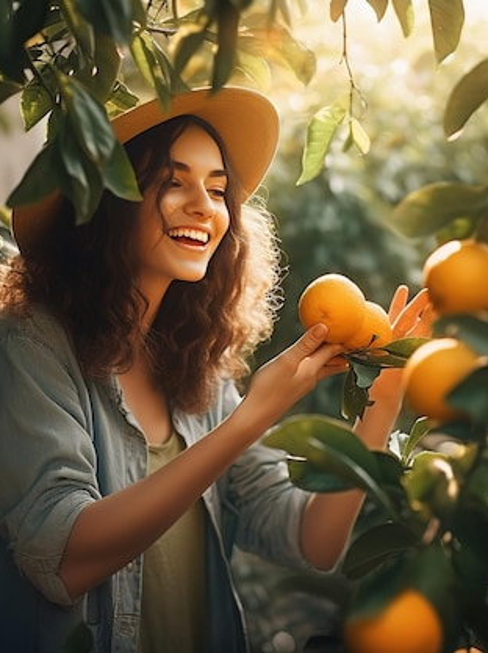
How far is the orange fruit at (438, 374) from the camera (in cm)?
75.2
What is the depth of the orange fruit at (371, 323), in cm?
130.1
